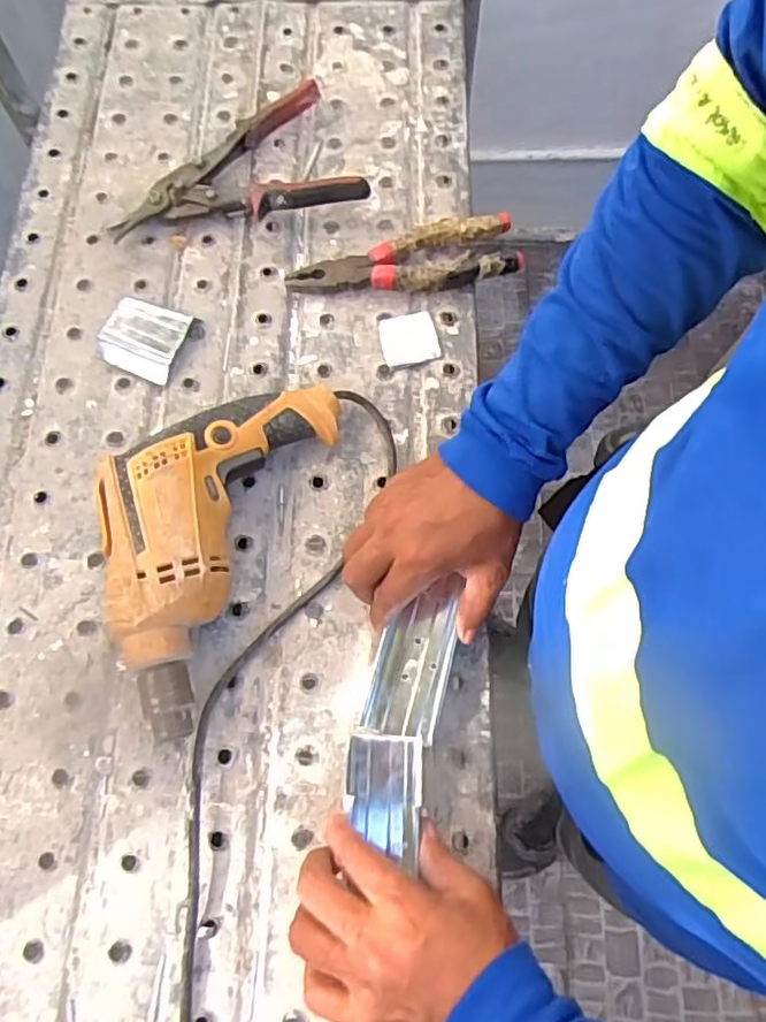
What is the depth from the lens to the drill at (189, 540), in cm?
48.9
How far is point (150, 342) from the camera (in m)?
0.561
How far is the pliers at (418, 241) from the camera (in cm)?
59.1
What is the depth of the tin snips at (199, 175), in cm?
63.1
